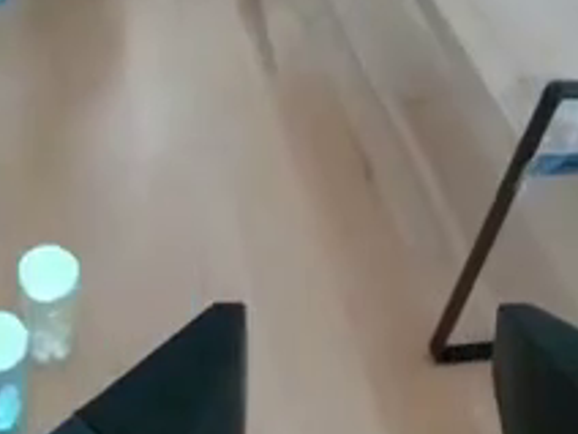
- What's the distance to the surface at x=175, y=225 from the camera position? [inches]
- Maybe 20.3 inches.
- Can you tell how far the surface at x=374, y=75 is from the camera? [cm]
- I'd estimate 65.9 centimetres.
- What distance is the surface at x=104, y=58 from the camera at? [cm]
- Depth: 61.4 centimetres.
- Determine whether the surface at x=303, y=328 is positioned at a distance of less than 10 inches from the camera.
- Nope.
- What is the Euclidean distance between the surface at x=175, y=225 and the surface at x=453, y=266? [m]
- 0.168 metres
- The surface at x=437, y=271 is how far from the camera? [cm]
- Depth: 52.9 centimetres.
